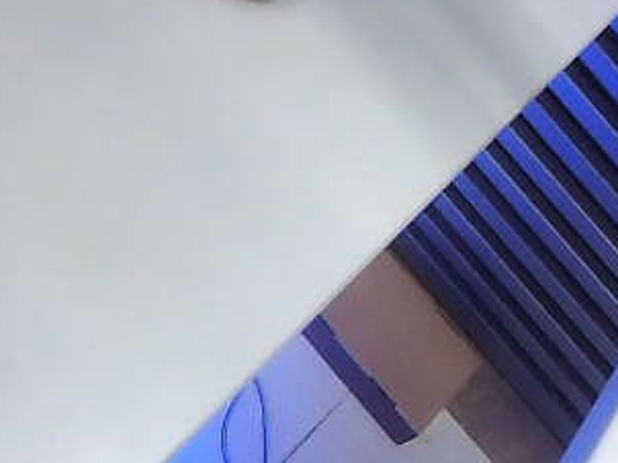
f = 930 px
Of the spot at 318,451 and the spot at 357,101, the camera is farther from the spot at 318,451.
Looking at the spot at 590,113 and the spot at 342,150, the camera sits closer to the spot at 342,150.
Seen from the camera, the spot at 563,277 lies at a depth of 114 cm.
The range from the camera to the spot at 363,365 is 119 cm.
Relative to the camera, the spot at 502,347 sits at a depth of 128 cm.
